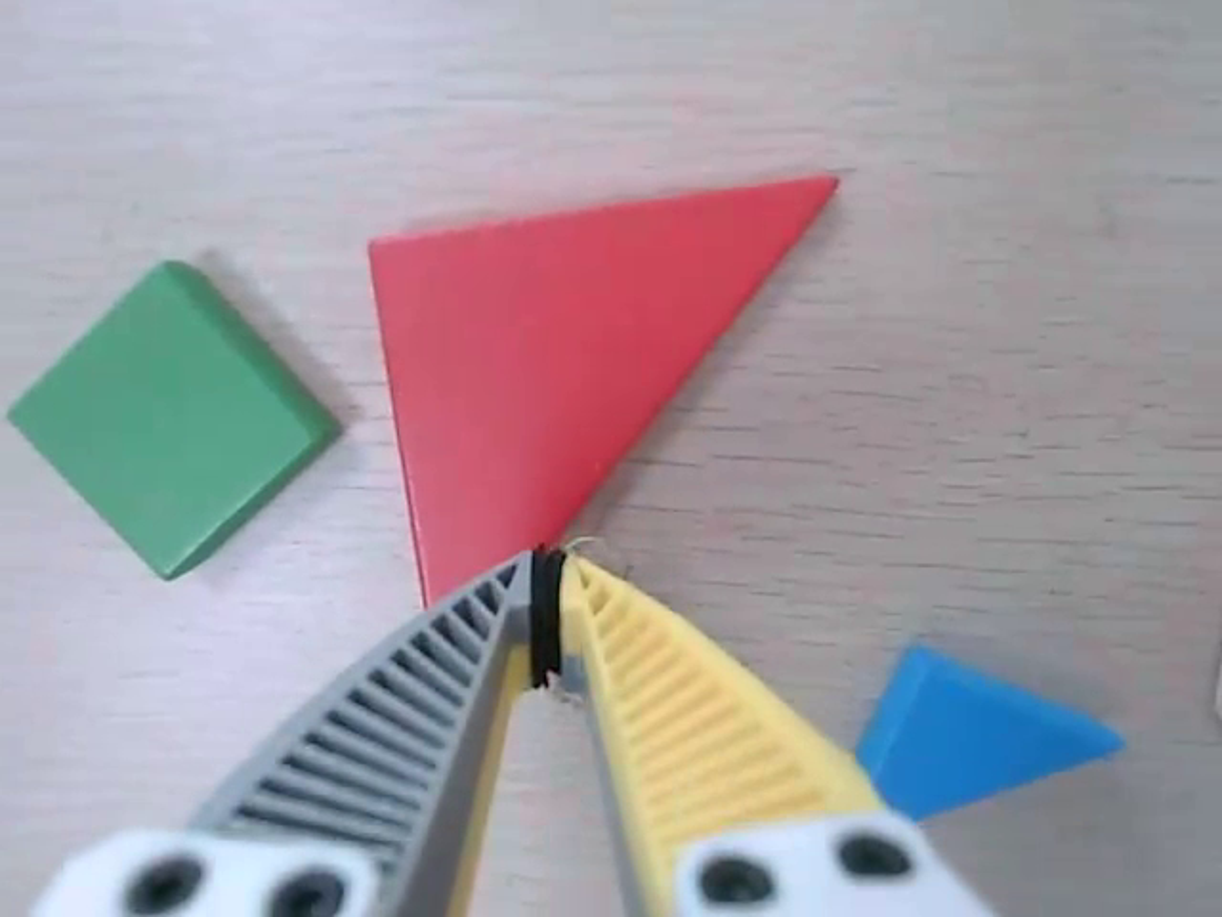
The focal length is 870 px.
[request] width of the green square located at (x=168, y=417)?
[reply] 3.7 cm
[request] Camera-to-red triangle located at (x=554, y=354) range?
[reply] 13.2 cm
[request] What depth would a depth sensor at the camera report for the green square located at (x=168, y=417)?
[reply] 13.3 cm
